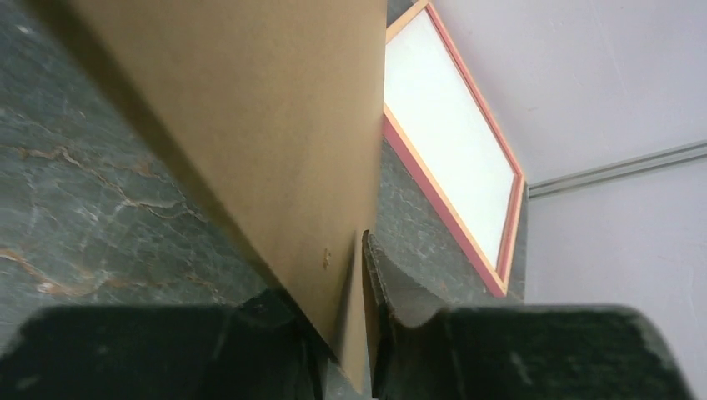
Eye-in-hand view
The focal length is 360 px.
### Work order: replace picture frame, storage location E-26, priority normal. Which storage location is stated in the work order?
E-26

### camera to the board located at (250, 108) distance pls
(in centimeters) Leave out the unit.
6.0

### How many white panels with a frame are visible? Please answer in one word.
One

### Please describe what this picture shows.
A dark two-fingered gripper is at a flat brown board, with a white rectangular panel in a wooden-looking frame lying on a dark, veined surface beyond it.

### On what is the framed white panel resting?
It is resting on a dark, marble-patterned surface.

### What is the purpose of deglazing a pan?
To loosen browned bits for a sauce

